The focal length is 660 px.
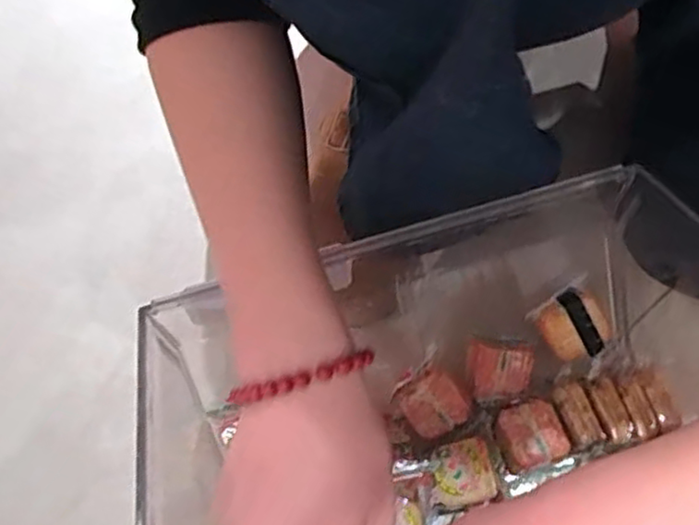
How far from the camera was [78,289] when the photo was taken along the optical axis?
51.2cm

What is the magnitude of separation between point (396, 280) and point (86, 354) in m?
0.241

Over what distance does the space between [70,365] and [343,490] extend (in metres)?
0.286

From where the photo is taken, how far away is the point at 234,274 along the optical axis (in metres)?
0.318

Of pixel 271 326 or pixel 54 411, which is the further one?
pixel 54 411

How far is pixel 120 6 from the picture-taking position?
65.0 cm

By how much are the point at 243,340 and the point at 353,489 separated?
82mm

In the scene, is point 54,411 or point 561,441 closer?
point 561,441

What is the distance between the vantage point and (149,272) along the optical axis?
0.525 metres

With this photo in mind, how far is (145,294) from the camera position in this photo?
0.515 meters

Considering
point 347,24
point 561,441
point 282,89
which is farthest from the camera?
point 561,441

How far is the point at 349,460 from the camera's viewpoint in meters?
0.290

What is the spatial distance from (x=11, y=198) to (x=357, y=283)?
328 millimetres

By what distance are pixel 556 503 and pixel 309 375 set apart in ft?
0.369

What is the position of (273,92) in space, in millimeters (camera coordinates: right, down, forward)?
(-38, -85, 333)

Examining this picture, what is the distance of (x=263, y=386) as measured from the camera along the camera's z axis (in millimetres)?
291

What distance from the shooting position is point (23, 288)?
521 millimetres

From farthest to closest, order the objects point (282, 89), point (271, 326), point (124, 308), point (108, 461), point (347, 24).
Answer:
point (124, 308), point (108, 461), point (282, 89), point (271, 326), point (347, 24)

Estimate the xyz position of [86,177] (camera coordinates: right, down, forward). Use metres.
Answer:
(-0.224, -0.073, 0.571)

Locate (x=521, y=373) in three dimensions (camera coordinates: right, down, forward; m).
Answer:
(0.115, 0.074, 0.438)

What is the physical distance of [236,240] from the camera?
32.1 centimetres

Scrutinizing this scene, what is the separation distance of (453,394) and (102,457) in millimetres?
244
